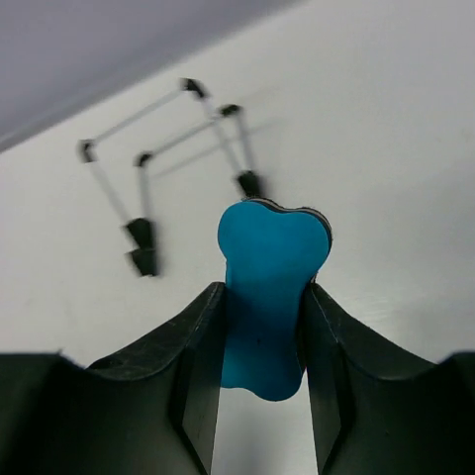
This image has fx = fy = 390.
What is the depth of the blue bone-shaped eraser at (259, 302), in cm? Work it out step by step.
True span ~ 6.7 cm
Edges: (241, 387), (281, 208)
Span in the image = sqrt((281 - 241)**2 + (387 - 208)**2) = 183 px
Distance from the camera = focal length * true span / span in the image = 390 * 6.7 / 183 = 14.3 cm
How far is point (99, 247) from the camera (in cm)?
50.5
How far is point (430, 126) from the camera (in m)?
0.35
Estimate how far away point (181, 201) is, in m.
0.46
